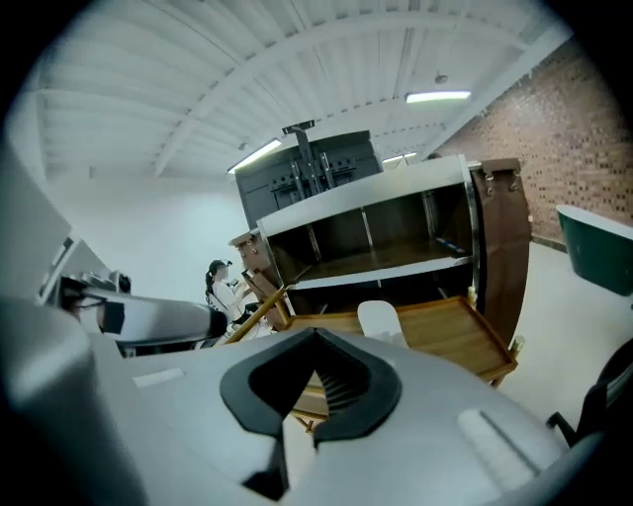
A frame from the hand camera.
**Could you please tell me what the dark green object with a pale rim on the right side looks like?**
It looks like a bathtub or a large tub-shaped container.

**Compare the spot at pixel (382, 322) with the spot at (267, 272): which one is closer to the camera?**
the spot at pixel (382, 322)

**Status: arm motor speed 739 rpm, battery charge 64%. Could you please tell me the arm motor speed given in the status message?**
The arm motor speed is 739 rpm.

**What depth does the camera see the spot at (223, 157) at, in centimetres?**
244 centimetres

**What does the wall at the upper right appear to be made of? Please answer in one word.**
Brick

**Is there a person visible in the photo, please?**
Yes, there is.

